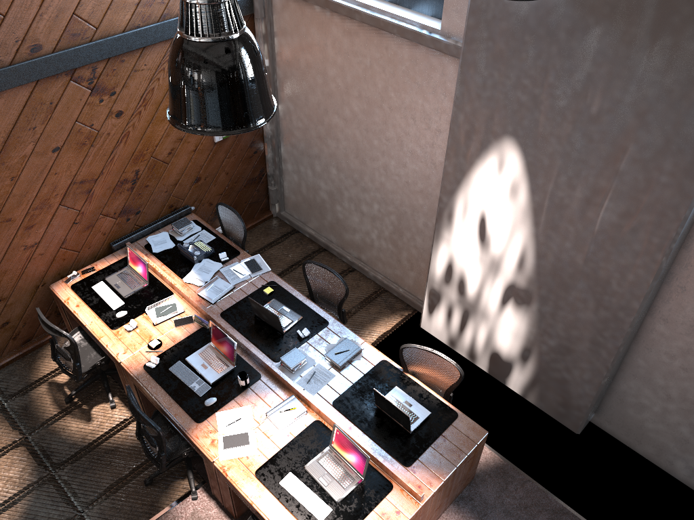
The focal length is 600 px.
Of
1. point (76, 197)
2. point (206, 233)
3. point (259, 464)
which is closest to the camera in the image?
point (259, 464)

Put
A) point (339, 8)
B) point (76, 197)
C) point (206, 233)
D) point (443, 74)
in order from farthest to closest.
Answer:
point (206, 233), point (76, 197), point (339, 8), point (443, 74)

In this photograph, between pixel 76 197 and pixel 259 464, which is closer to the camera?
pixel 259 464

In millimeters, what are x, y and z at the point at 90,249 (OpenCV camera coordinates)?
(-2703, -111, 6333)

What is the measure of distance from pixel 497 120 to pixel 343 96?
208 cm

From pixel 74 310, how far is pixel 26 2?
2738 millimetres

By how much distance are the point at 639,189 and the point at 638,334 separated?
1.52 meters

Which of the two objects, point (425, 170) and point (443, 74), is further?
point (425, 170)

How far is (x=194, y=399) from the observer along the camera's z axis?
5.06 meters

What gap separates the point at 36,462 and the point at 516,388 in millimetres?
4522

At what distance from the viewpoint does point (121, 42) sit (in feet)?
17.8

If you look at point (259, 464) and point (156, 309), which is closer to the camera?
point (259, 464)

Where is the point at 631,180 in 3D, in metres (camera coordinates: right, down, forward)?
(1.91, -0.53, 4.04)

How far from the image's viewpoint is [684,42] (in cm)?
342

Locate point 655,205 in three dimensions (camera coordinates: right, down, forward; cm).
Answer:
(205, -36, 400)

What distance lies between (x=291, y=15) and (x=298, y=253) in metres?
2.84

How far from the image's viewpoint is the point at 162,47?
5808mm

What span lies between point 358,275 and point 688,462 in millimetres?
3862

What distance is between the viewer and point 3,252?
18.5 feet

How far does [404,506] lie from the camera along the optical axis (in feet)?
14.5

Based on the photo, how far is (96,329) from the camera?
18.5 ft

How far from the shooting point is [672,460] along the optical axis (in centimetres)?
536

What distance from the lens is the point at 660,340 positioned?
4862 mm
